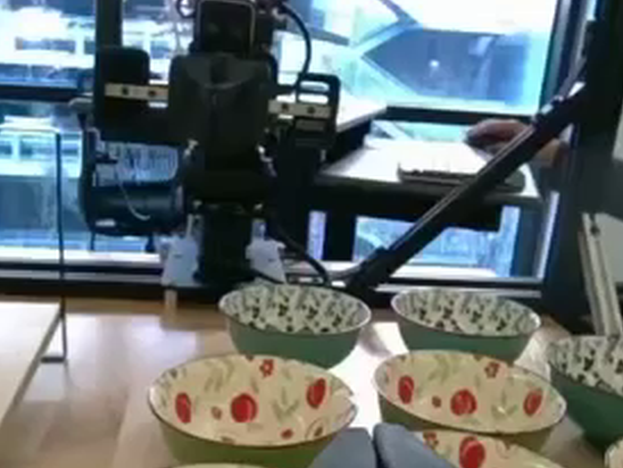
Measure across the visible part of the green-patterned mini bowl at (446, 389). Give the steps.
True size ≈ 11.8 cm
Opposite edges: (377, 380), (565, 412)
Size in pixels = √((565 - 377)² + (412 - 380)²) = 191 px
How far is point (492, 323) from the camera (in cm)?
63.6
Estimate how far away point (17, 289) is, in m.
0.726
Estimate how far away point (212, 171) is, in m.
0.698
